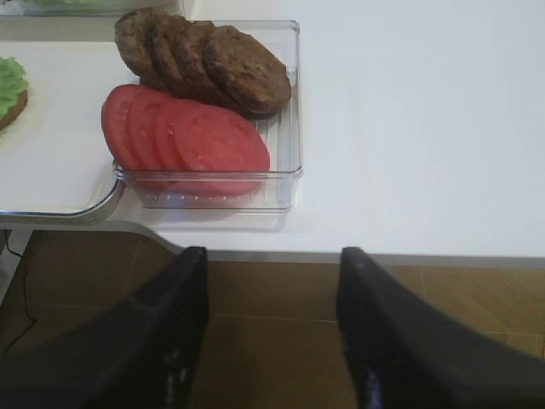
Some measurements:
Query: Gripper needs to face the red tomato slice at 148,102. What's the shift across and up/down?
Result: Left by 9.4 cm / up by 1.4 cm
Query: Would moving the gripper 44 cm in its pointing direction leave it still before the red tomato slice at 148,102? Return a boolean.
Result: False
